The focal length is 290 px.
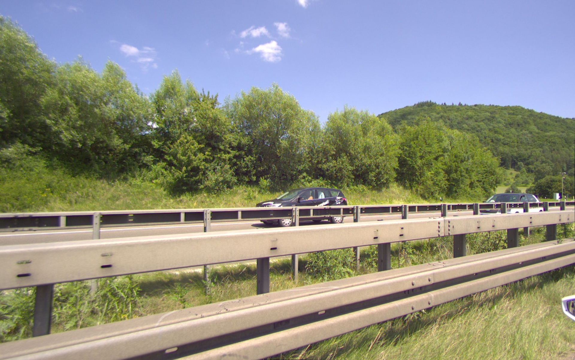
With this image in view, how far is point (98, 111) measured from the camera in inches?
778

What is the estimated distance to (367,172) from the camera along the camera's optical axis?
34378 millimetres

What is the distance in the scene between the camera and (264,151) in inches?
1101

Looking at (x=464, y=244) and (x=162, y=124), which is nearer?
(x=464, y=244)

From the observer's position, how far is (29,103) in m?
22.1

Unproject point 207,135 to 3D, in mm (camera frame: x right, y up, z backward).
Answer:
(-7141, 3880, -25691)

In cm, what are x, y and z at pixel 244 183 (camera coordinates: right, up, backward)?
(-408, -8, -2672)

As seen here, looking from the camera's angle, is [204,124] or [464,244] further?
[204,124]

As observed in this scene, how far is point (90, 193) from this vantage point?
19.8 meters

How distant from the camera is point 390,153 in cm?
3792

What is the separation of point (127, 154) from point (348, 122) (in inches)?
854

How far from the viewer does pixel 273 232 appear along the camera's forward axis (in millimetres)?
9898

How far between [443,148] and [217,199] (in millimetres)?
32969

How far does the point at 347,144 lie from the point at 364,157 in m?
2.51

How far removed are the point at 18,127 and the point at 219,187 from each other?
47.1ft

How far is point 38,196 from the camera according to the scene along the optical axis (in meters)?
17.6

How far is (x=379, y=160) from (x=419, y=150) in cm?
815

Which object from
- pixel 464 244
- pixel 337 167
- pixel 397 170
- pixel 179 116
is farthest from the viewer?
pixel 397 170

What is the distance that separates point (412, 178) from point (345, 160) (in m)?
12.3

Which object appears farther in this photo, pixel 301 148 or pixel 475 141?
pixel 475 141

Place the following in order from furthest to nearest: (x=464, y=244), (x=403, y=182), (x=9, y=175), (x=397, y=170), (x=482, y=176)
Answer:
(x=482, y=176) → (x=397, y=170) → (x=403, y=182) → (x=9, y=175) → (x=464, y=244)

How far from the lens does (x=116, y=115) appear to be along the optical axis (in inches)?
936

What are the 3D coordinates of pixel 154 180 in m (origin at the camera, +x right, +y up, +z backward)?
(-10.63, 0.16, -23.11)
